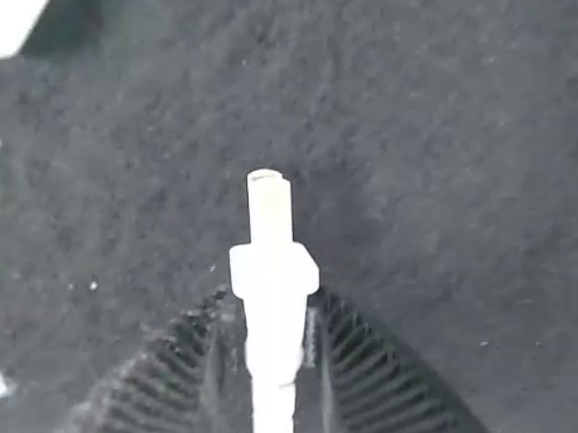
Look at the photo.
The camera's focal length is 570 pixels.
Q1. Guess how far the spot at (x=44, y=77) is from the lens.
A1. 11 cm, roughly.

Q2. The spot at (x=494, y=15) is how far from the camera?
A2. Around 11 cm.

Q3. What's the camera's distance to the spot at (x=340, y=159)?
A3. The spot at (x=340, y=159) sits about 12 cm away.

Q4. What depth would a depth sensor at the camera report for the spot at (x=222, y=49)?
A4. Close to 11 cm.

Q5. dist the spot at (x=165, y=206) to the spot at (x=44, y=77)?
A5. It comes to 3 cm.

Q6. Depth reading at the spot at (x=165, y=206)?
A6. I'd estimate 12 cm.

